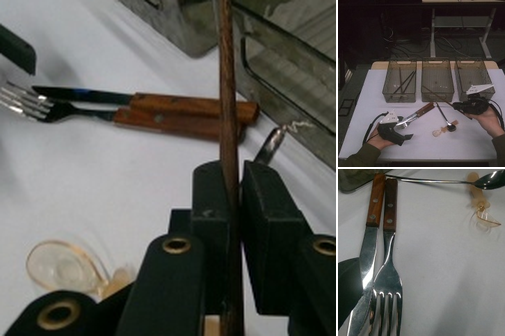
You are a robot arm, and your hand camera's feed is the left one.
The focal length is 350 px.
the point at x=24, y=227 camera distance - 24 cm
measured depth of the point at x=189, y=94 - 27 cm
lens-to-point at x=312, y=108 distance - 24 cm
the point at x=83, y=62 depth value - 33 cm
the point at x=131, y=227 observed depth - 22 cm
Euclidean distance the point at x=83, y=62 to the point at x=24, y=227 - 16 cm
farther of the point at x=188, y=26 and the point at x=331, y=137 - The point at x=188, y=26
